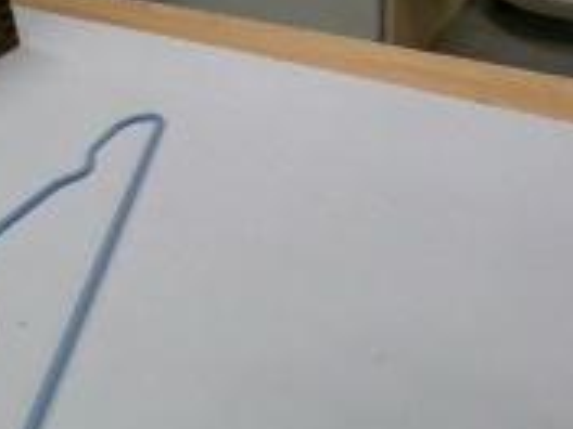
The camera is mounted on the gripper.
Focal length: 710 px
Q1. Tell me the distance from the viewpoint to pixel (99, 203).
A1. 39.7 centimetres.

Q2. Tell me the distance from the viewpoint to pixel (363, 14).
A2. 157.5 centimetres.

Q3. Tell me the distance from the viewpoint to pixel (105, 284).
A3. 34.4 centimetres.

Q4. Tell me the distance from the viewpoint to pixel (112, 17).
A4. 64.4 centimetres.

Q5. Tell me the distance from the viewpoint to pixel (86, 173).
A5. 41.9 centimetres.

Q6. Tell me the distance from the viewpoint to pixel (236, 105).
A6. 47.4 centimetres.

